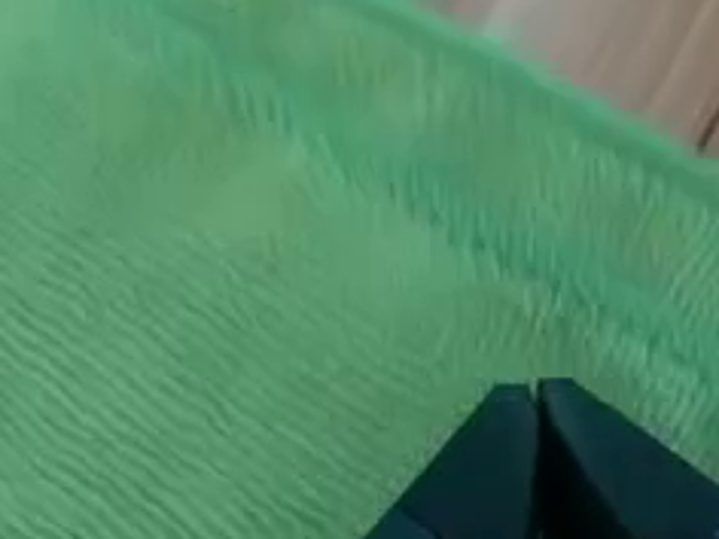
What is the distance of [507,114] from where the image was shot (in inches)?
5.18

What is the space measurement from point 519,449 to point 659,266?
4.7 cm

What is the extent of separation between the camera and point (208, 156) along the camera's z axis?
14.1cm

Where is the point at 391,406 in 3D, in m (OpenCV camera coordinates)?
(0.004, 0.017, 0.127)

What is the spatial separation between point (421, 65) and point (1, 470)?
8.0 centimetres

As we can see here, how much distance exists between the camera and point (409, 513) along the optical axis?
0.073m

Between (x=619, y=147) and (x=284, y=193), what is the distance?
4.6 cm

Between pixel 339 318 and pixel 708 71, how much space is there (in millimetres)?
58

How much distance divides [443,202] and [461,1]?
1.17 inches

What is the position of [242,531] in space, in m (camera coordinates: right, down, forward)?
(-0.015, 0.033, 0.127)

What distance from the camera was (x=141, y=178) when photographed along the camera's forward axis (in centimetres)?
14.3

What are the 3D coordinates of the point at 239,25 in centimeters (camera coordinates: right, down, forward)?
(-1.7, -3.6, 14.5)

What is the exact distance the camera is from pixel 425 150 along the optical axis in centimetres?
13.3

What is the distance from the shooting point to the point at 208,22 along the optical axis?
0.481 ft

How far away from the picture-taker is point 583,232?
125mm

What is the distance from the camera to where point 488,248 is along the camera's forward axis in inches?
5.03

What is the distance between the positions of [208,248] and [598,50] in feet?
0.196

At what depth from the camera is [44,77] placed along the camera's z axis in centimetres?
15.1
